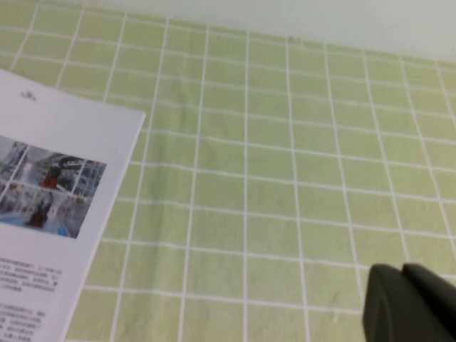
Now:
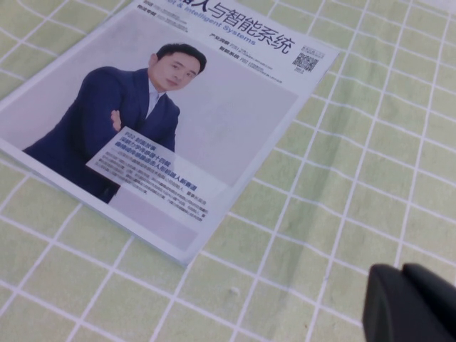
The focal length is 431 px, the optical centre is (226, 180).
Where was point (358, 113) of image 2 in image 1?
[177, 169]
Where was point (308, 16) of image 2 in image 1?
[104, 70]
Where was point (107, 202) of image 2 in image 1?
out of view
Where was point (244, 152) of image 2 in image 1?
[58, 257]
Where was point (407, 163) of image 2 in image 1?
[235, 210]
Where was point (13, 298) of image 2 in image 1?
out of view
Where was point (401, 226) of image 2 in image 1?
[242, 283]
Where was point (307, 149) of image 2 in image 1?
[130, 228]
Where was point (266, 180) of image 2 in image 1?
[90, 283]
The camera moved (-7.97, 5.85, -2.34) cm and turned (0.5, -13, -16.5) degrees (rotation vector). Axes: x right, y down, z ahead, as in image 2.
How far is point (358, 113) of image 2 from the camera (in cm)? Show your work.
Same point in image 1: (177, 169)
Lens distortion: small
Corrected for the turn = (177, 169) rotated by (-0.5, 13, 16.5) degrees = (278, 173)
Disparity in x = 278 − 358 = -80 px
Pixels from centre = 278 − 226 = 52 px
Depth = (focal length × move right − pixels from centre × move ahead) / disparity = (431 × (-7.97) − 52 × (-2.34)) / (-80) = (-3435.07 − (-121.68)) / (-80) = -3313.39 / (-80) = 41.4 cm
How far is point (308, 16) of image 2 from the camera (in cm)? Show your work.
Same point in image 1: (104, 70)
Lens distortion: small
Corrected for the turn = (104, 70) rotated by (-0.5, 13, 16.5) degrees = (238, 62)
Disparity in x = 238 − 308 = -70 px
Pixels from centre = 238 − 226 = 12 px
Depth = (focal length × move right − pixels from centre × move ahead) / disparity = (431 × (-7.97) − 12 × (-2.34)) / (-70) = (-3435.07 − (-28.08)) / (-70) = -3406.99 / (-70) = 48.7 cm
